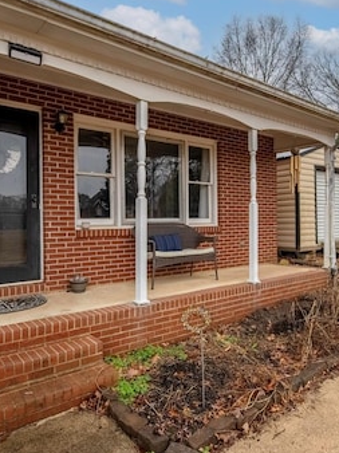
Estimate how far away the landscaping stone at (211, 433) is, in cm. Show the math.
Edge pixels: (188, 446), (236, 417)
Real size: about 35.6 cm
Size in pixels = sqrt((236 - 188)^2 + (446 - 417)^2) = 56 px
Focal length: about 390 px
Distance = focal length * real size / size in pixels = 390 * 35.6 / 56 = 247.9 cm
